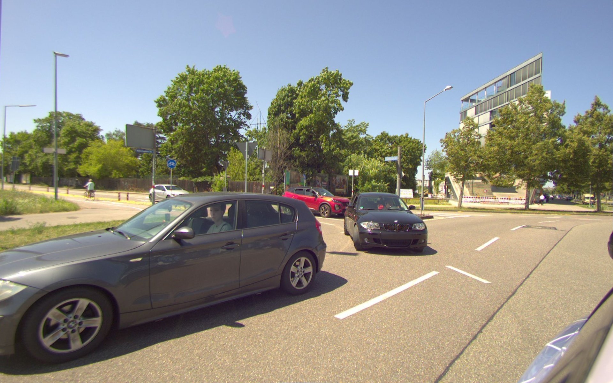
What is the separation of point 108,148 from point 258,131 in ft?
94.3

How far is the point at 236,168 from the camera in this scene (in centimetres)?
4099

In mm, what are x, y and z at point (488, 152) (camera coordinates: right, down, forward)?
(16752, -3100, 28602)

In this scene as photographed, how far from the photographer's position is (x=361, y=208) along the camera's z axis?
955cm

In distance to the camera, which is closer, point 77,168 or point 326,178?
point 326,178

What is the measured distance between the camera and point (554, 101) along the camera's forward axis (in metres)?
33.2

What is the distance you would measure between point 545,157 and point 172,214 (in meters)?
42.3

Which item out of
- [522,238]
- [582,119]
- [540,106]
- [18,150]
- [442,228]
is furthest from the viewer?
[18,150]

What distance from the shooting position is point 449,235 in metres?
10.5

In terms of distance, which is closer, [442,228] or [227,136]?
[442,228]

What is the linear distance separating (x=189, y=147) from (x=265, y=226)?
5055 centimetres

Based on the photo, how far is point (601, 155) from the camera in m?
33.6

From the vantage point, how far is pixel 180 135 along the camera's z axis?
4717cm

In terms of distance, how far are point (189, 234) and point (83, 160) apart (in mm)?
62409

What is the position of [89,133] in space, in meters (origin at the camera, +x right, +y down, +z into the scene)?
(-38.73, -9.48, 57.54)

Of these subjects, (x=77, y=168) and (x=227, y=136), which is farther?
(x=77, y=168)

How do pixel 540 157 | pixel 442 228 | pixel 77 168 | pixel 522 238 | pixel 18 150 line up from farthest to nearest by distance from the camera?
1. pixel 18 150
2. pixel 77 168
3. pixel 540 157
4. pixel 442 228
5. pixel 522 238

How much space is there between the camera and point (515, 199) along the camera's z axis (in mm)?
54024

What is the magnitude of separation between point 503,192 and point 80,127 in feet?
256

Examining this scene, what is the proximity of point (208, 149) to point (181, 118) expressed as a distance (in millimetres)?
6580

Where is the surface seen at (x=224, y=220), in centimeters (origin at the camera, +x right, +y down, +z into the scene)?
(-103, 42, 422)

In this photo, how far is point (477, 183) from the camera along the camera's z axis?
63639 mm

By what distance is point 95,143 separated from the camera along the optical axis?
54.2m
